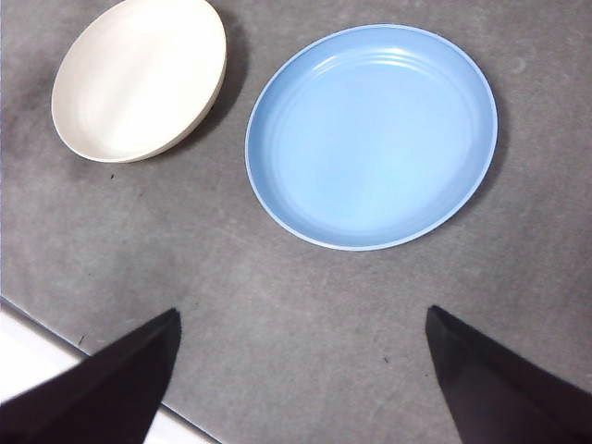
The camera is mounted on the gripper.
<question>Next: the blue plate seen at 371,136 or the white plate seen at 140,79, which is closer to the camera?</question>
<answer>the blue plate</answer>
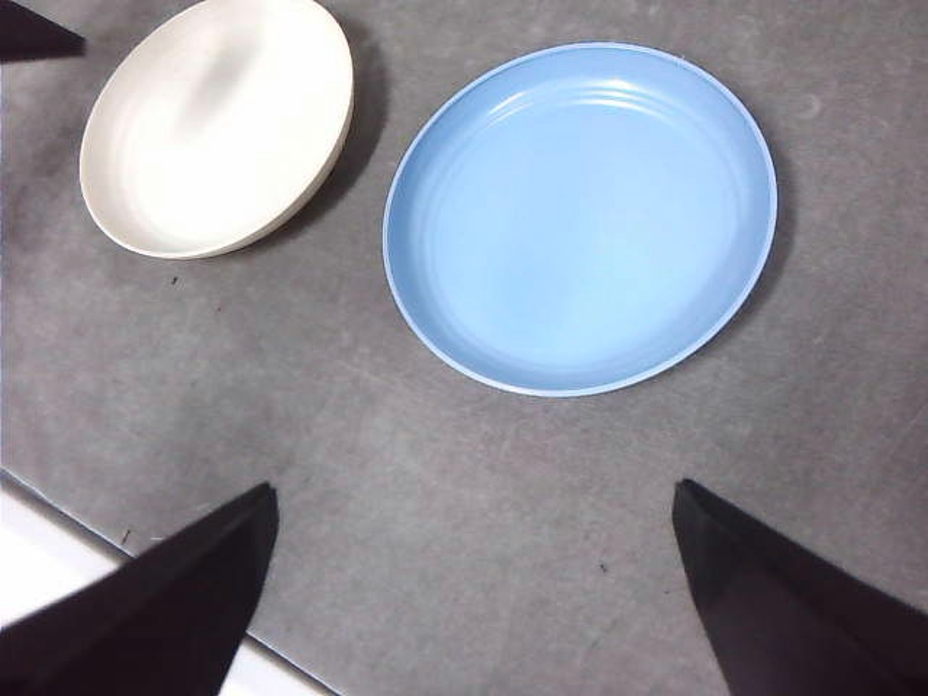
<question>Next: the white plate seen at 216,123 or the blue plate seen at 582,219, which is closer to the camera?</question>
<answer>the blue plate</answer>
